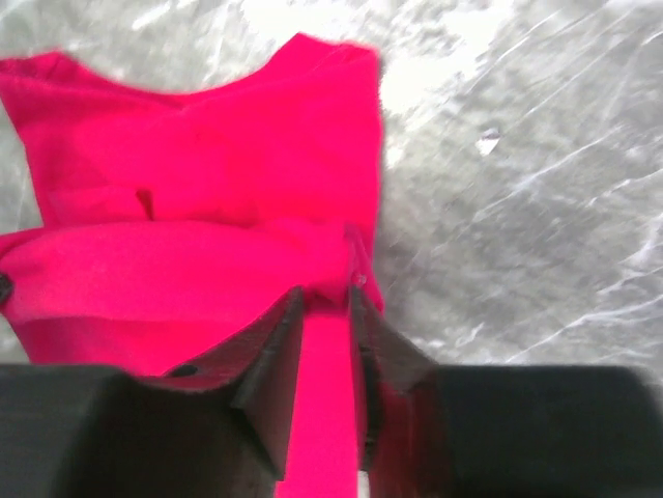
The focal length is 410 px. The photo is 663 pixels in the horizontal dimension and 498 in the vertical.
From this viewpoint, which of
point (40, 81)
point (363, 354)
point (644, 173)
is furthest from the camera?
point (40, 81)

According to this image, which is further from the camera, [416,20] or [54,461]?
[416,20]

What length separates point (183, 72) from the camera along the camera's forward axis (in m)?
0.218

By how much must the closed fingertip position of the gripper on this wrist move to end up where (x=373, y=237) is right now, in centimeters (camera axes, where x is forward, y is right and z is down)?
(6.6, 2.3, -2.4)

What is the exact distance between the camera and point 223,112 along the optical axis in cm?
20.8

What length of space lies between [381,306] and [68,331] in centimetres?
18.4

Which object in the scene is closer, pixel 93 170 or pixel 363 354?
pixel 363 354

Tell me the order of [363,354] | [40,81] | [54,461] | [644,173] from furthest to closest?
[40,81], [644,173], [363,354], [54,461]

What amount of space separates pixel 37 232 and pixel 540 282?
0.269m

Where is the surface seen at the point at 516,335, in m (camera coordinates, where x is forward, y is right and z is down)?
(0.219, 0.096, 0.048)

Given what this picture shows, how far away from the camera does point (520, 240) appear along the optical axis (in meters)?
0.207

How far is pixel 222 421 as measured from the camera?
57mm

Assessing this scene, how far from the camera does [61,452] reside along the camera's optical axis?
0.030 metres

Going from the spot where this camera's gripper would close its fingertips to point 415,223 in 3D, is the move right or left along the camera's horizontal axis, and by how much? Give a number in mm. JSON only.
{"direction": "right", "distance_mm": 45}

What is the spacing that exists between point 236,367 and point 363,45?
6.78 inches

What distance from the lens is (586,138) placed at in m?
0.190

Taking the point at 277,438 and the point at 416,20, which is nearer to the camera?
the point at 277,438

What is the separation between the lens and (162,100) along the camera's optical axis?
0.220 meters

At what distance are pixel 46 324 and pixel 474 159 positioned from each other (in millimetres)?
254

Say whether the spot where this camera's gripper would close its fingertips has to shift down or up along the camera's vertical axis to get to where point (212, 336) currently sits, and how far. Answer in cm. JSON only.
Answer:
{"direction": "down", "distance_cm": 3.1}

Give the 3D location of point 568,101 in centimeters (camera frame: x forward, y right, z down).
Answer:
(18.8, 10.6, -6.8)

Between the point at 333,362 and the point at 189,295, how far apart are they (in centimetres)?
8.4

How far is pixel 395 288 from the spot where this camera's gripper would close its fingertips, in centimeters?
8.5

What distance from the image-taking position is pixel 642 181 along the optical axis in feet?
0.623

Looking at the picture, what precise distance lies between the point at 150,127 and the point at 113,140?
2.6cm

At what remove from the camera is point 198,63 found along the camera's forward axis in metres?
0.216

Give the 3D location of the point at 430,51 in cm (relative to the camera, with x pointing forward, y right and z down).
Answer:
(19.4, 4.3, -9.4)
